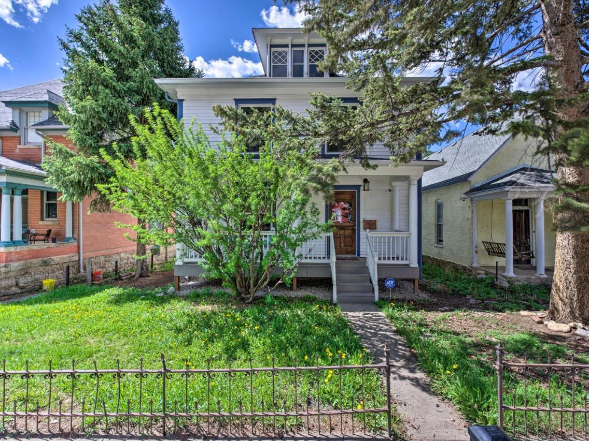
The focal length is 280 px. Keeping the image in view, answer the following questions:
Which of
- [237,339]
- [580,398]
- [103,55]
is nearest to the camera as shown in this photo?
[580,398]

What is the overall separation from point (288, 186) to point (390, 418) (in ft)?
15.8

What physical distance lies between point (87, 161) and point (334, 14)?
30.1 feet

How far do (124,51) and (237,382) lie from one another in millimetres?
12349

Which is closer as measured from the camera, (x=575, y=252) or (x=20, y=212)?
(x=575, y=252)

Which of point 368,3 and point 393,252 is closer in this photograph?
point 368,3

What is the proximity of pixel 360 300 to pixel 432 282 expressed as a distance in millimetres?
3999

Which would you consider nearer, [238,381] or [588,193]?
[238,381]

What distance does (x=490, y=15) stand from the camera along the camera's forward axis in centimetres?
593

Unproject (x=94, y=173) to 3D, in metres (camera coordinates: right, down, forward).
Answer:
(-6.98, -1.64, 10.13)

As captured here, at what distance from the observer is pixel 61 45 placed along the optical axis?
1078cm

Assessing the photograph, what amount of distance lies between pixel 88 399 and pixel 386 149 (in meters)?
9.70

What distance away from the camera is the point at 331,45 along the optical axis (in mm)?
6179

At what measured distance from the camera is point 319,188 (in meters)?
5.62

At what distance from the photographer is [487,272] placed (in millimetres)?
10691

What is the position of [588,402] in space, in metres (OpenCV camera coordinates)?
(3.51, 2.18, 3.31)

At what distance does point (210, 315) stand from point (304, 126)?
4.71 meters

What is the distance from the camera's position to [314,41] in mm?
10815

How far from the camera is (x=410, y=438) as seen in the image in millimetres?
2859

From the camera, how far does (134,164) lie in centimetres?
1413

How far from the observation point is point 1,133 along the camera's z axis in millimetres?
13787

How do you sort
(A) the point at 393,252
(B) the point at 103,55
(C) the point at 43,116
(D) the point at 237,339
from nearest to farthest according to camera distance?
1. (D) the point at 237,339
2. (A) the point at 393,252
3. (B) the point at 103,55
4. (C) the point at 43,116

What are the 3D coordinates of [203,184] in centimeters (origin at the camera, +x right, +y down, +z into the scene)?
(-192, -76, 607)
